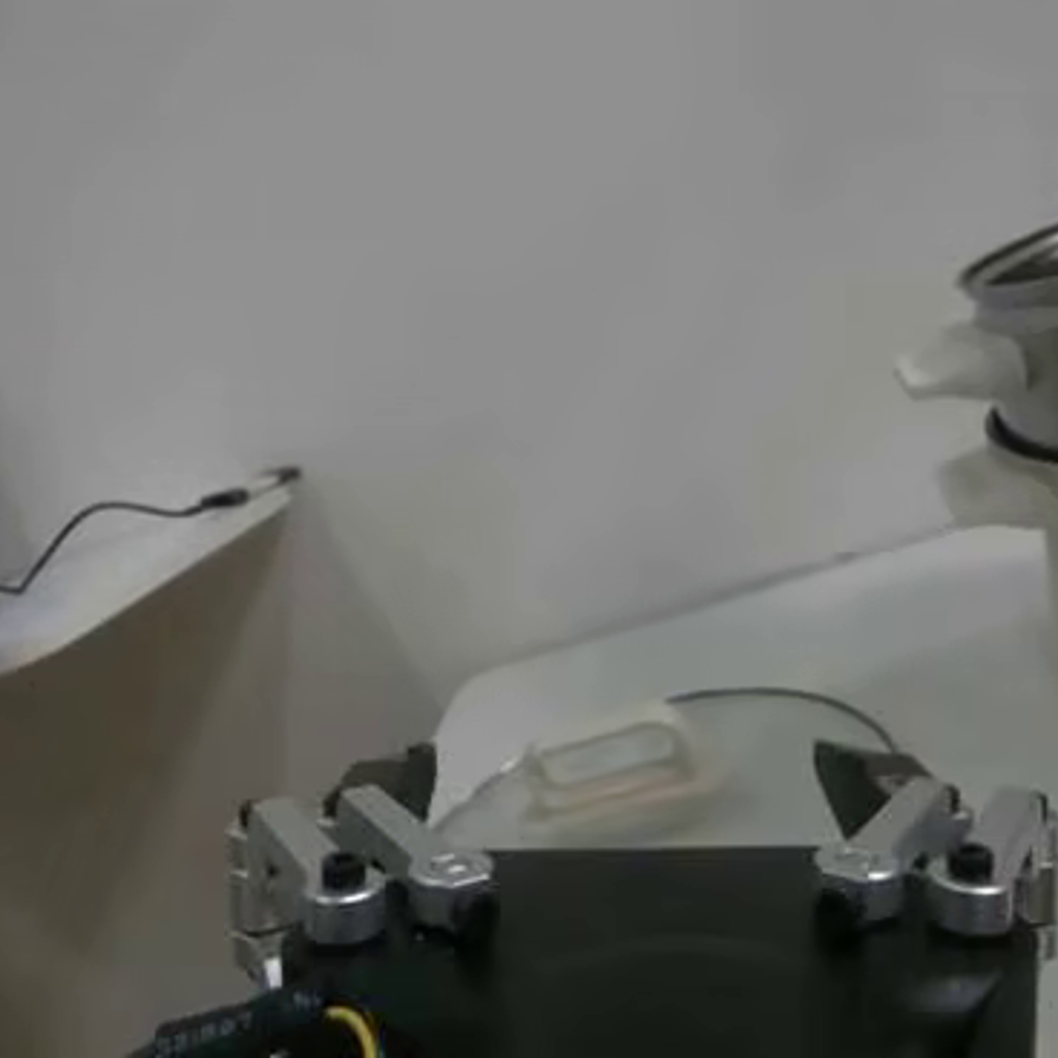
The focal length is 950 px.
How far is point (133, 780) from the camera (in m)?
0.894
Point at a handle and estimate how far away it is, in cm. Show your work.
Location: (967, 366)
Edge pixels: (901, 359), (1025, 363)
Apparent span = sqrt((1025 - 901)**2 + (363 - 359)**2) = 124 px
Physical span ~ 5.1 cm
Distance from the camera = focal length * physical span / apparent span = 950 * 5.1 / 124 = 39.1 cm
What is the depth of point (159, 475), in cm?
80.5
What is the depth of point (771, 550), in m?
0.766
